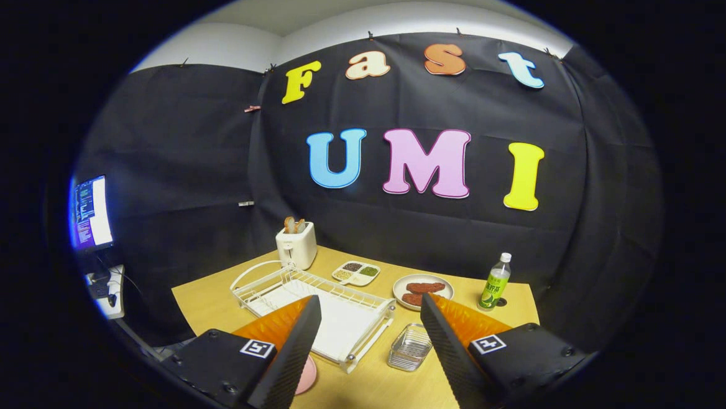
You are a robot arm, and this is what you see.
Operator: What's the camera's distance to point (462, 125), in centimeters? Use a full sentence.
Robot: The depth of point (462, 125) is 66.1 cm.
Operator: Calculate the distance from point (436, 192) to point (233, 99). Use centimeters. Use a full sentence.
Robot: Point (233, 99) lies at a distance from point (436, 192) of about 132.6 cm.
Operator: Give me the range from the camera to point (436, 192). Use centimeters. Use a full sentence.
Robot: In this image, the depth of point (436, 192) is roughly 74.6 cm.
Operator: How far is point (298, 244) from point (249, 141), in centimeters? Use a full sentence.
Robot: The actual distance between point (298, 244) and point (249, 141) is close to 88.6 cm.
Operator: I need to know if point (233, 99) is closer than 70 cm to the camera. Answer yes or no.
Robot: no
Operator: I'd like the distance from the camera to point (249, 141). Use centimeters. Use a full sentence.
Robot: From the lens, point (249, 141) is about 108.2 cm away.
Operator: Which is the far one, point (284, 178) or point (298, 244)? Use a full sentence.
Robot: Between point (284, 178) and point (298, 244), the more distant from the lens is point (284, 178).
